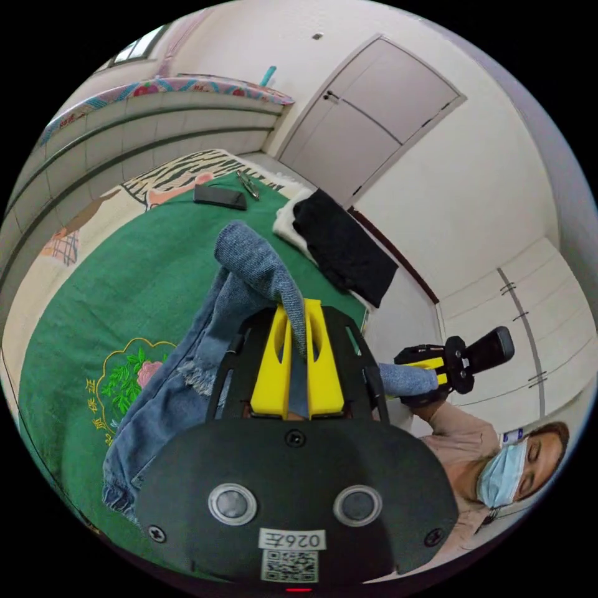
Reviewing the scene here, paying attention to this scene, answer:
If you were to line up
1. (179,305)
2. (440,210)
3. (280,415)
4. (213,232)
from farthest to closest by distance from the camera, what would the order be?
(440,210) → (213,232) → (179,305) → (280,415)

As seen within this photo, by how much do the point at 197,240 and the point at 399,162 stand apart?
2232 mm

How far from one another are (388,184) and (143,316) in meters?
2.430

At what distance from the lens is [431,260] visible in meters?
2.052

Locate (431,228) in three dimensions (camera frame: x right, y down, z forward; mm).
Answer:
(1675, -985, 1760)

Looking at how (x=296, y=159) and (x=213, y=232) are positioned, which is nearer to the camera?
(x=213, y=232)

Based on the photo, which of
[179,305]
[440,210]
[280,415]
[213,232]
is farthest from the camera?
[440,210]

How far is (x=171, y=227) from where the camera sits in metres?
0.372

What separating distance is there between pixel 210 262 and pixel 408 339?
2006mm

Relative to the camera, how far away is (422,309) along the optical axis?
2.149 metres

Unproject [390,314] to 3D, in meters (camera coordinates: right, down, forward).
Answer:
(0.944, 0.103, 1.718)

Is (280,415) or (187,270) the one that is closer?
(280,415)

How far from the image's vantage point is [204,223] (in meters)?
0.435

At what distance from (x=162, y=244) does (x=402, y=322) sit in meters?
2.091

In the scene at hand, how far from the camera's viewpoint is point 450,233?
1669mm

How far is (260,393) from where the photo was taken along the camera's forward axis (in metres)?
0.066

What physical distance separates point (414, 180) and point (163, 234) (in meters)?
2.369

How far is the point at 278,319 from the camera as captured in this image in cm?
10.3

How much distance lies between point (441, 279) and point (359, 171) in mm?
1957

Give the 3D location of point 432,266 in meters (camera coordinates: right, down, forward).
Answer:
(1.924, -0.557, 2.108)

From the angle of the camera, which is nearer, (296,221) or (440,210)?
(296,221)

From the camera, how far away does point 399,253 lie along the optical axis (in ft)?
7.233

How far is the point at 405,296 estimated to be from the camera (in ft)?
6.676
